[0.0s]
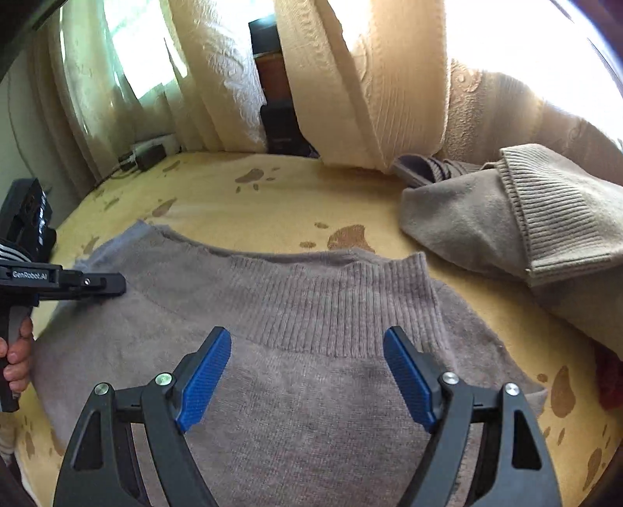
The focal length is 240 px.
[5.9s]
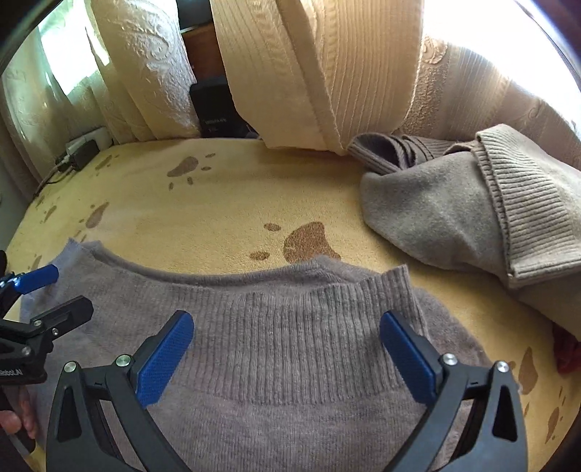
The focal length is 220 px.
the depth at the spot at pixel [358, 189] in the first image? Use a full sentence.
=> The spot at pixel [358, 189] in the first image sits 0.254 meters from the camera.
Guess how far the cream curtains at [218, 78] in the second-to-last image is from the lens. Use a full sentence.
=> From the look of it, the cream curtains at [218, 78] in the second-to-last image is 0.229 meters from the camera.
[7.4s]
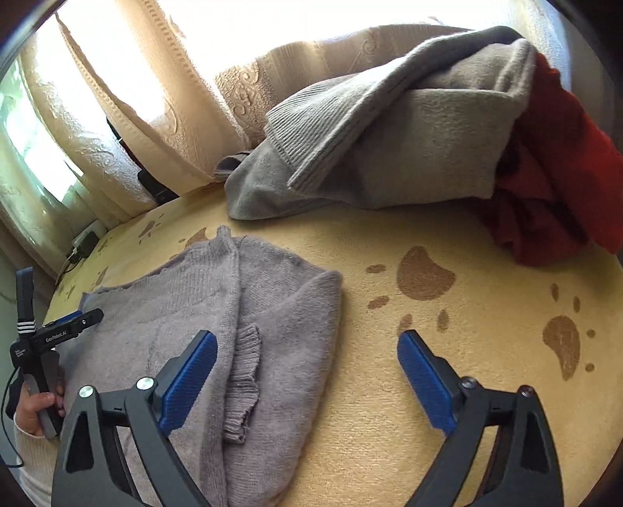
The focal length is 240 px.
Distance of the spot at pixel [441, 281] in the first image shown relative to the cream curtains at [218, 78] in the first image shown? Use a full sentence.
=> The distance from the cream curtains at [218, 78] in the first image shown to the spot at pixel [441, 281] in the first image shown is 0.346 meters.
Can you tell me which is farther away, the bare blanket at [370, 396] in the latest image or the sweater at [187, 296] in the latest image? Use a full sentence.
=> Of the bare blanket at [370, 396] in the latest image and the sweater at [187, 296] in the latest image, the one farther from the camera is the sweater.
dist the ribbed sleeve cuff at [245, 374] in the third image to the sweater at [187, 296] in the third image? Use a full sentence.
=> Between the ribbed sleeve cuff at [245, 374] in the third image and the sweater at [187, 296] in the third image, the distance is 0.113 meters.
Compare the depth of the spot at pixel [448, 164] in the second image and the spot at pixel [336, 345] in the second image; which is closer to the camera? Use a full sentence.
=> Of the spot at pixel [448, 164] in the second image and the spot at pixel [336, 345] in the second image, the camera is closer to the spot at pixel [336, 345] in the second image.
